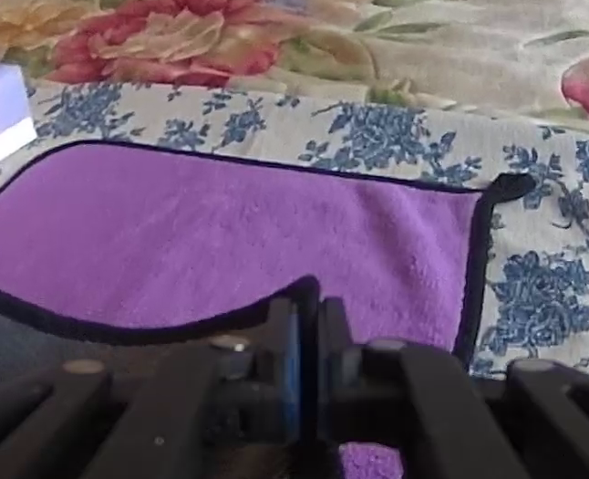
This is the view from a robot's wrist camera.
From the camera, how far is the point at (205, 198)? Use millimetres. A rough figure will do.
358 mm

From the camera, how far is the point at (254, 187)? Use millimetres. A rough figure will do.
364 mm

From the camera, how far is the point at (289, 11)? Use millimetres. A rough figure will do.
663 mm

From the camera, how far is the point at (553, 389)? Use millimetres. A rough figure will do.
80 mm

From the camera, how far is the point at (298, 109)? Use millimetres. A rough figure will do.
428 mm

From the camera, how far is the point at (280, 354)? Use millimetres. A rough figure will do.
102 mm

How far apart, point to point, are the point at (298, 109) and the point at (205, 198)? Use millimetres. A rough figure will do.
106 mm

Measure how far the point at (553, 389) and the point at (254, 187) are from each other. Use millimetres. A rough figure will do.
293 mm

